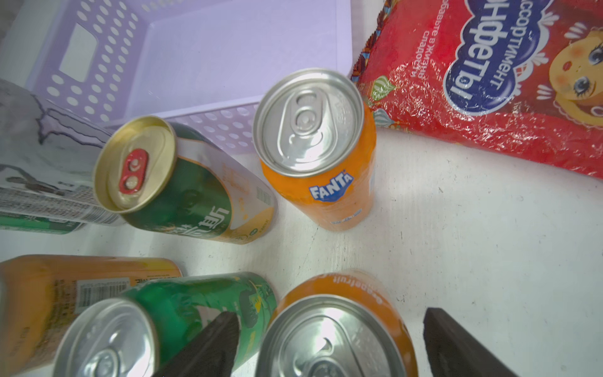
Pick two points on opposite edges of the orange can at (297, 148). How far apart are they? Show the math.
Physical span ≈ 5.8 cm
Edge pixels: (255, 147), (374, 151)
Span in the image = √((374 - 255)² + (151 - 147)²) = 119 px
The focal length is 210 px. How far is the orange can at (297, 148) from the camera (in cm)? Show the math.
Distance = focal length · physical span / span in the image = 210 · 5.8 / 119 = 10.2 cm
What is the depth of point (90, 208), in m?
0.211
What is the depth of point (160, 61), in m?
0.306
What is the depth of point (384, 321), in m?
0.080
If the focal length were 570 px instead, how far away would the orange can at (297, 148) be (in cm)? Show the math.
Distance = focal length · physical span / span in the image = 570 · 5.8 / 119 = 27.8 cm
